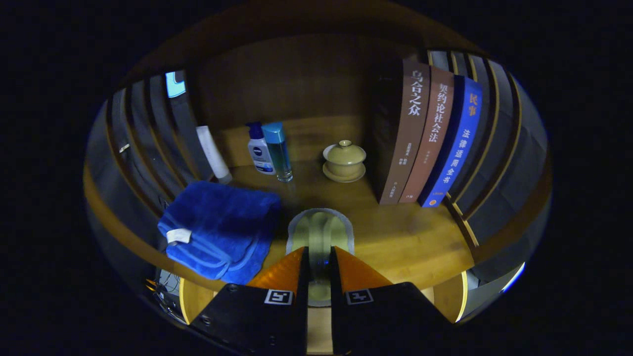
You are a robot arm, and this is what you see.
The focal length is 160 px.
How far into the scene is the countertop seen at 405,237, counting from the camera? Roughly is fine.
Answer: 0.21 meters.
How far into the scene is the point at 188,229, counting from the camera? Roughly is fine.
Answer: 0.17 meters.
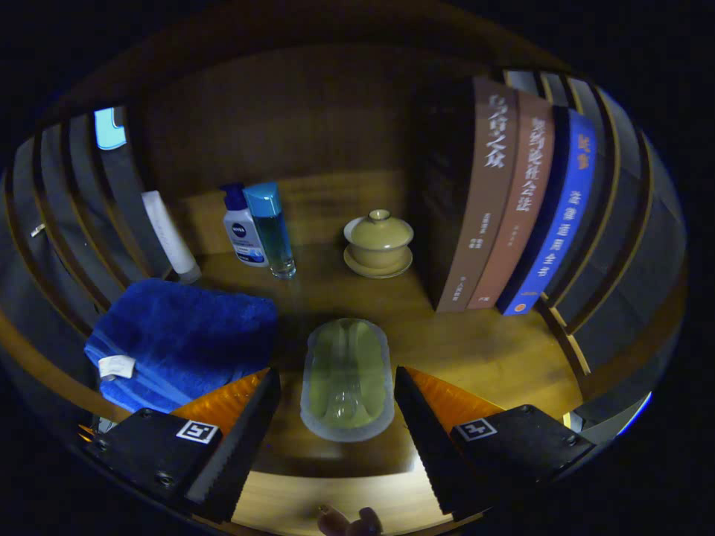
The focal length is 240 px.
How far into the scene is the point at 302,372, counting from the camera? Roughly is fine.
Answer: 0.20 meters.
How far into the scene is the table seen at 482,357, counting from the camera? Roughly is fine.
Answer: 0.20 meters.
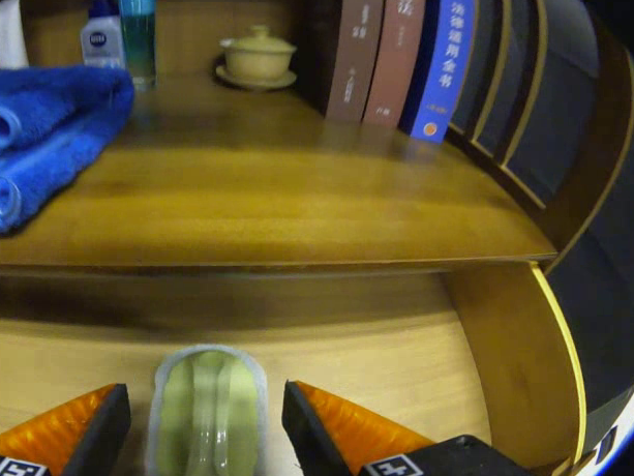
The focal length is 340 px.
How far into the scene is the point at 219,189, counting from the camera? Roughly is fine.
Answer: 0.17 meters.
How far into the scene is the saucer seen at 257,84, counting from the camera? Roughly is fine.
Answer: 0.31 meters.
